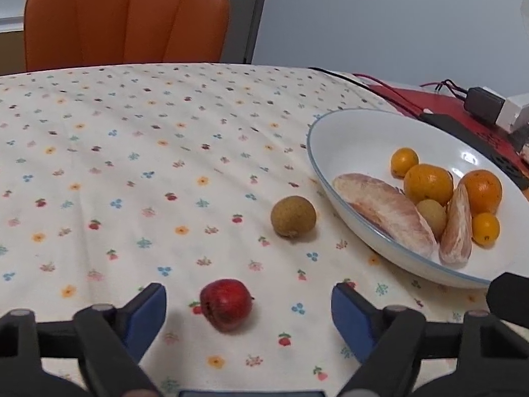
Suppose the arm on whichever side of the frame is closer handles the plate located at x=360, y=140. Is that the left-side arm?
Answer: no
If one arm comes in from the left edge of the photo and another from the right, which arm is farther from the plate located at x=360, y=140, right or left?
Answer: left
